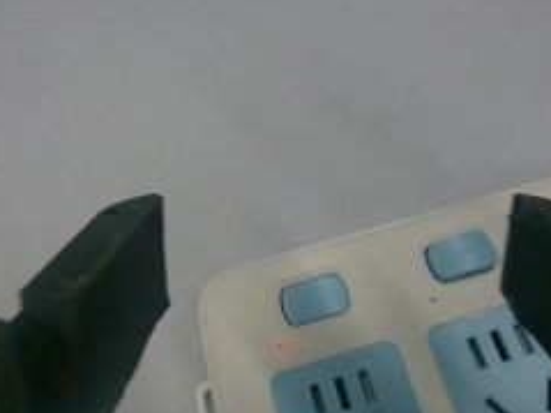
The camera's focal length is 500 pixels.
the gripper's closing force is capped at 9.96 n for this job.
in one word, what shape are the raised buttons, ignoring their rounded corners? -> rectangular
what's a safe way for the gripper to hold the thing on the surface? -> by its outer edges, avoiding the switches
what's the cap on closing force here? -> the closing force is capped at 9.96 n.
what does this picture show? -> a white power strip with blue switches and sockets lies on a plain pale surface, with dark gripper fingers at the sides.
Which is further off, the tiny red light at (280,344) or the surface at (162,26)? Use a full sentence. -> As for the tiny red light at (280,344) and the surface at (162,26), the farther away is the surface at (162,26).
